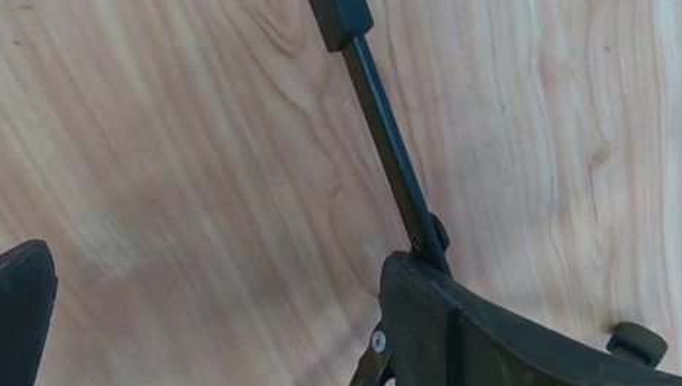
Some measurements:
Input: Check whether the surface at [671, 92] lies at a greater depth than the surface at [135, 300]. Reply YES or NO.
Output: YES
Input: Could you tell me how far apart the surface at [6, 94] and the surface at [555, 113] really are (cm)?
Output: 15.8
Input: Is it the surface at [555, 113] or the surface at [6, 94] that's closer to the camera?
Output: surface at [6, 94]
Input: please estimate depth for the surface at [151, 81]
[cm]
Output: 15.0
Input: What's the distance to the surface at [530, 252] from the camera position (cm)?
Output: 22.0
